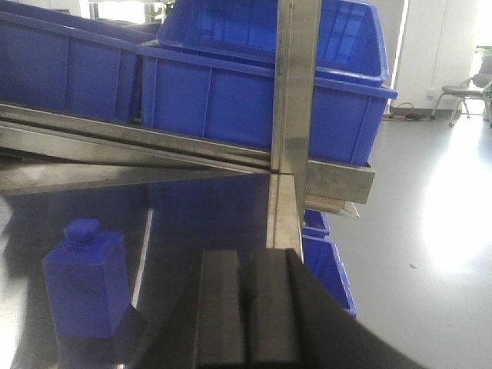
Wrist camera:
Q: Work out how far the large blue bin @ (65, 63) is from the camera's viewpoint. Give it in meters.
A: approx. 0.746 m
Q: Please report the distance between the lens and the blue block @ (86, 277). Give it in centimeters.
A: approx. 29.2 cm
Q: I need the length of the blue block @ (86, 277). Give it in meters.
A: approx. 0.093 m
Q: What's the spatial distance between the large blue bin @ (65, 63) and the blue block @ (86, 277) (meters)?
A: approx. 0.586 m
